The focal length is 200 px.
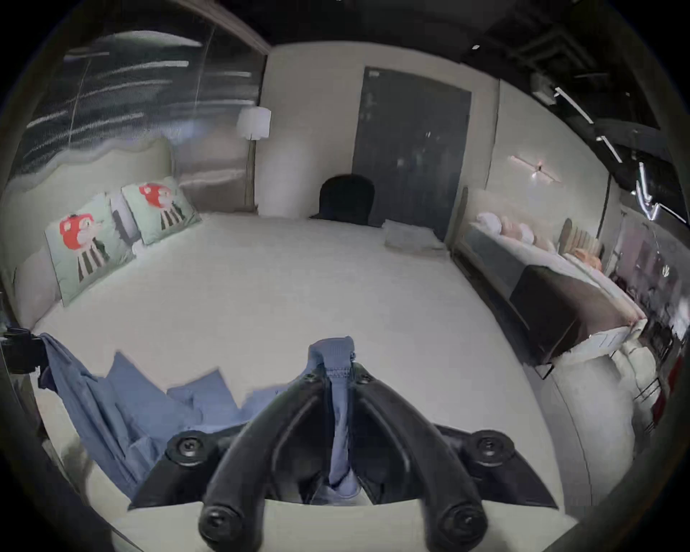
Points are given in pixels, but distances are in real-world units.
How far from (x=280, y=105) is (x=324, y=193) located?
1634mm

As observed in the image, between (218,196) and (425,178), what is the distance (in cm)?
250.0

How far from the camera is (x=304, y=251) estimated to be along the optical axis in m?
0.76

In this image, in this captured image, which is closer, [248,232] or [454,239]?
[248,232]

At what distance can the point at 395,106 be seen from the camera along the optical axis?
1893 millimetres

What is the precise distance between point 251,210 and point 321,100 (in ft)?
5.60

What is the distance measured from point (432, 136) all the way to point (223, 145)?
2472 millimetres

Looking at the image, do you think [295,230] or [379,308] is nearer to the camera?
[379,308]

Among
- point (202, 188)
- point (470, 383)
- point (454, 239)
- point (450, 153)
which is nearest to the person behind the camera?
point (470, 383)

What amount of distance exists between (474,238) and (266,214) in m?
2.68

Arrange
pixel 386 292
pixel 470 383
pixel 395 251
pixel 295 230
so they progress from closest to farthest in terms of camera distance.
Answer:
pixel 470 383 → pixel 386 292 → pixel 395 251 → pixel 295 230

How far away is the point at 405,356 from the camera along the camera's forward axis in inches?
15.04

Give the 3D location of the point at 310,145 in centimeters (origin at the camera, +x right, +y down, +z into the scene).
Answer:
(-43.6, -166.0, 220.1)

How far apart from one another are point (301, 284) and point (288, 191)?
7.581ft

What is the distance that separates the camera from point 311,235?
92.7 cm

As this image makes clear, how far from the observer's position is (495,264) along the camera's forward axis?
1590mm

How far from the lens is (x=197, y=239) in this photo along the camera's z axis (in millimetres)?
781

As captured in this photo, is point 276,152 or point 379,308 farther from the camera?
point 276,152

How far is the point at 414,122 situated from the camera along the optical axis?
197.1cm

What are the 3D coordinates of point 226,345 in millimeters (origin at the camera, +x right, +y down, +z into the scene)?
(-234, 134, 346)

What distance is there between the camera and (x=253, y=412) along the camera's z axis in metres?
0.24

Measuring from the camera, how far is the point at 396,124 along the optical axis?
2014mm

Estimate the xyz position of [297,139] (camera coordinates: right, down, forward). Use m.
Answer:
(-0.604, -1.743, 2.169)
